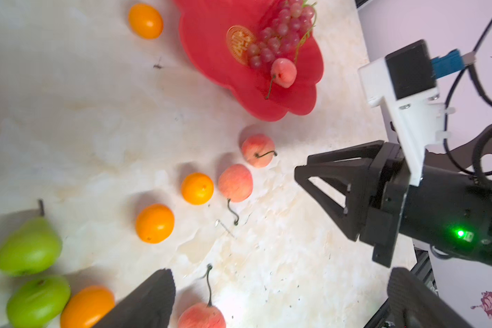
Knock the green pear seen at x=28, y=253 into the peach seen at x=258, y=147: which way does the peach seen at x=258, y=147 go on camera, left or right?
right
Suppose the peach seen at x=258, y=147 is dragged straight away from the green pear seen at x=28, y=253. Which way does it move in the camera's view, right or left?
right
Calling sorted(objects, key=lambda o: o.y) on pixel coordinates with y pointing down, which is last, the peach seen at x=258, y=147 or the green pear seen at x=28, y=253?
the green pear
